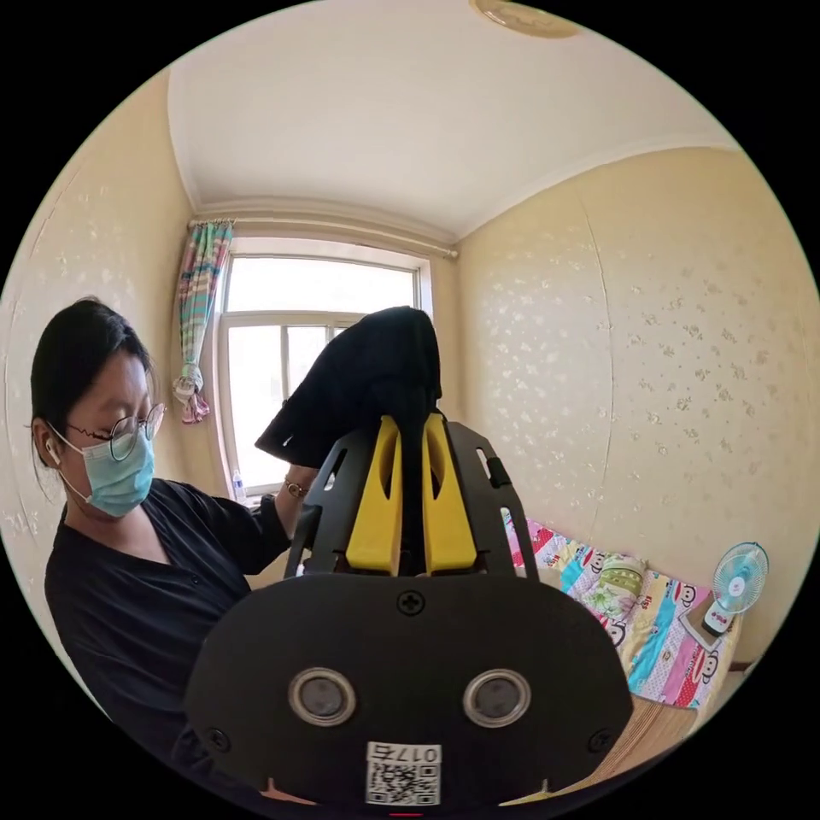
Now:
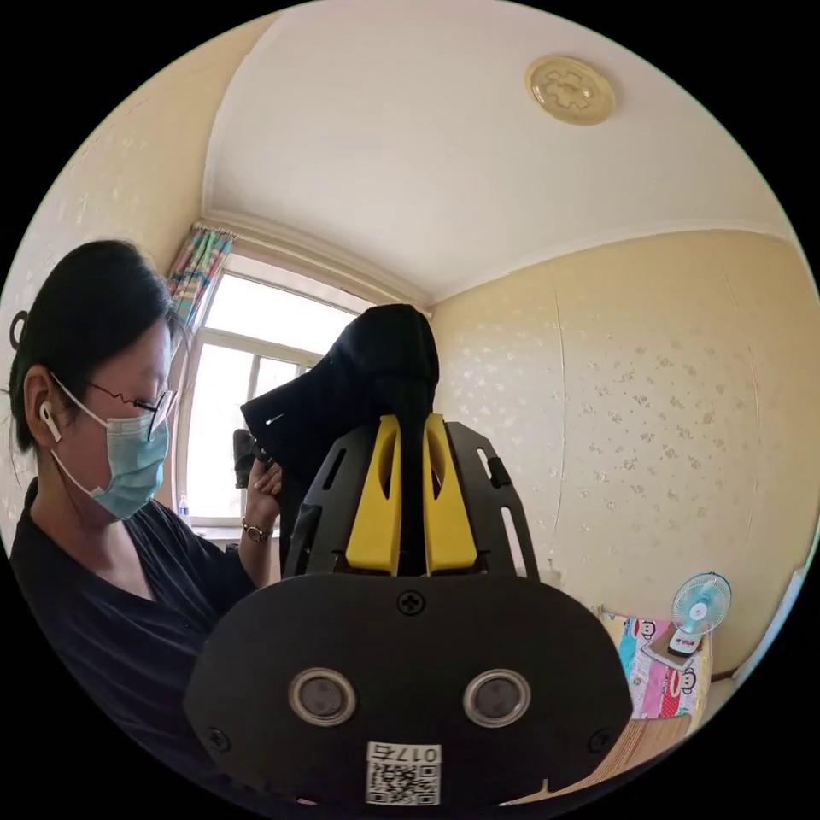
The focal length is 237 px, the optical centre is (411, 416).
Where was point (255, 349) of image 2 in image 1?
[281, 321]
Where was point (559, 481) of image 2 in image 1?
[608, 422]
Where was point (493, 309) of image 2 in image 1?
[520, 237]
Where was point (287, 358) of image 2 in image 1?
[315, 322]
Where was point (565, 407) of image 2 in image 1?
[610, 337]
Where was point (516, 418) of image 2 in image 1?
[559, 354]
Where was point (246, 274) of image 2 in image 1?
[256, 252]
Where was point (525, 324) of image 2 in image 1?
[558, 248]
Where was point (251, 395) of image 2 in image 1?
[284, 364]
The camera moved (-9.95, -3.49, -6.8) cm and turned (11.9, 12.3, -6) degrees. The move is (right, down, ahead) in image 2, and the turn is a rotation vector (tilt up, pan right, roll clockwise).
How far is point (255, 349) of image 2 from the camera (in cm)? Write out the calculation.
Match in image 1: (281, 321)
Lens distortion: too large to triangulate
Estimated depth ~ 170.6 cm
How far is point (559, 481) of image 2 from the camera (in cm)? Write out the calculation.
Match in image 1: (608, 422)
Lens distortion: too large to triangulate
Estimated depth ~ 141.1 cm
